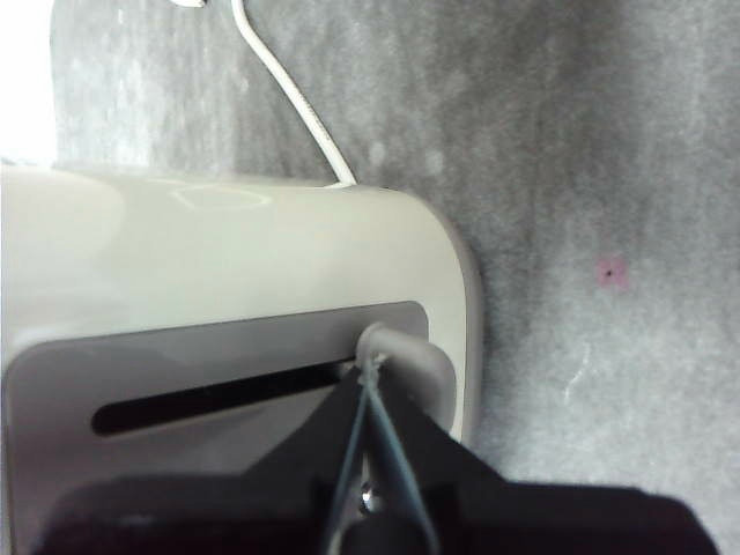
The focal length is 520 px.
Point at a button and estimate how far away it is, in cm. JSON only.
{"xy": [399, 352], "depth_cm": 13.4}
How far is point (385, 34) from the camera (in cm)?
21.5
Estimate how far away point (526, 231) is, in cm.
17.4
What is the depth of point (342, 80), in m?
0.238
